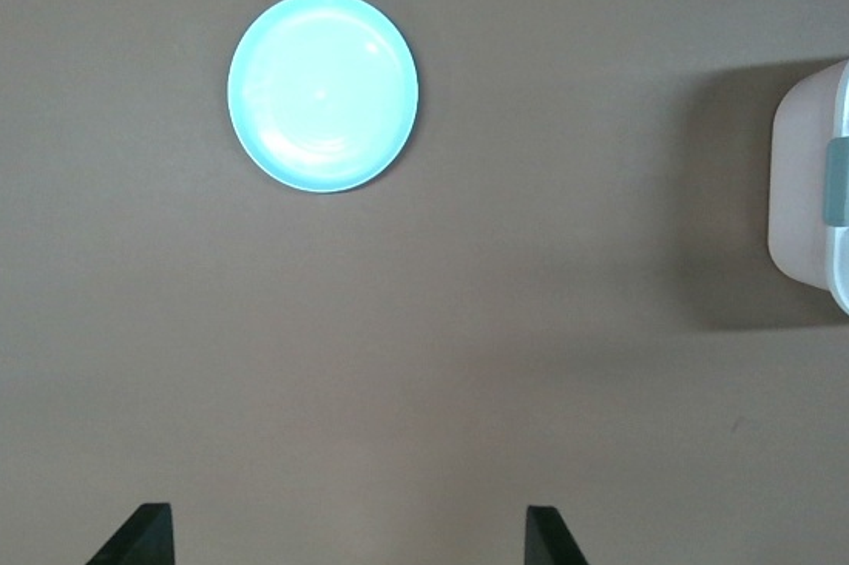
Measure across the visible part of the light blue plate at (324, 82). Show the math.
Physical span ≈ 18.3 cm
Edges: (229, 92), (417, 92)
Span in the image = 417 - 229 = 188 px
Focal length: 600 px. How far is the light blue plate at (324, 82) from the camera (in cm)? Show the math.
Distance from the camera = focal length × physical span / span in the image = 600 × 18.3 / 188 = 58.4 cm
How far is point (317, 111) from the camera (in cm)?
59.0
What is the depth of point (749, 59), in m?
0.564
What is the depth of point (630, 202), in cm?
59.6
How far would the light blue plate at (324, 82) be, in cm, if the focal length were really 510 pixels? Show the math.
Distance from the camera = focal length × physical span / span in the image = 510 × 18.3 / 188 = 49.6 cm
